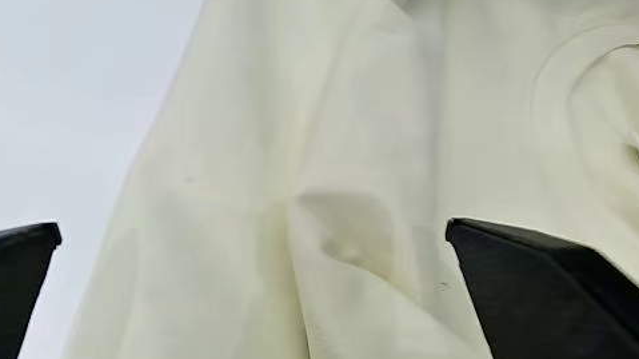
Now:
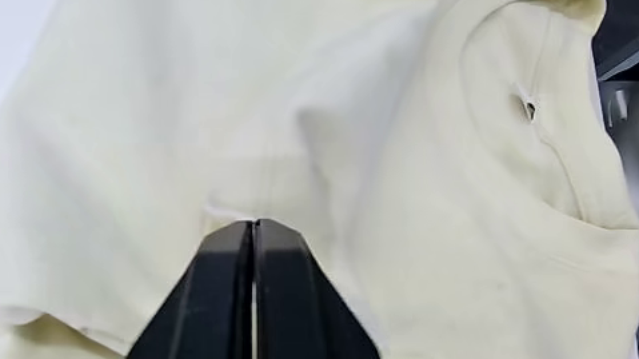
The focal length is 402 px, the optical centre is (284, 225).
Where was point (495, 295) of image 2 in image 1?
out of view
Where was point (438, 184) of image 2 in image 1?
hidden
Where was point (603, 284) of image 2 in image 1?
out of view
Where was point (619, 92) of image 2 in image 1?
out of view
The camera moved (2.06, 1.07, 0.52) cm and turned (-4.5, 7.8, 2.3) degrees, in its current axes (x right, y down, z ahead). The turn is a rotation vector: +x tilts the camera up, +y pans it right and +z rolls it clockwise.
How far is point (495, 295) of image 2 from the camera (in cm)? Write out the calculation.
Same point in image 1: out of view, so can't triangulate
Estimated depth ≈ 15.7 cm
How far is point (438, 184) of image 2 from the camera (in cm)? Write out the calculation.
Same point in image 1: hidden, so can't triangulate
Estimated depth ≈ 16.9 cm
